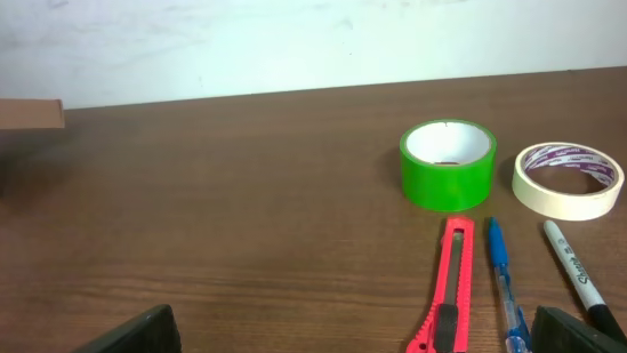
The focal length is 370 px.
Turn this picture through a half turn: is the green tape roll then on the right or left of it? left
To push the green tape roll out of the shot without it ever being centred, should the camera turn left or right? left
